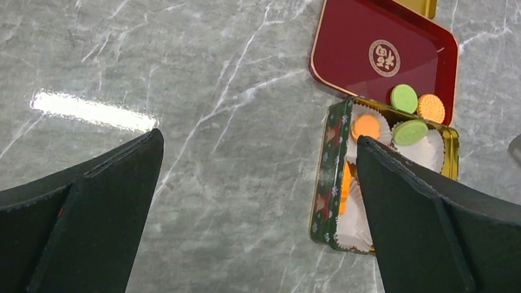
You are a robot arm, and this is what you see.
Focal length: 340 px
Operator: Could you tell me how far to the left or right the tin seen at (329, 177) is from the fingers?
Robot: right 0.070 metres
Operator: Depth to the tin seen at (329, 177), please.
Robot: ~0.382 metres
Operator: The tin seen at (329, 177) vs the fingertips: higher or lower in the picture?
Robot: lower
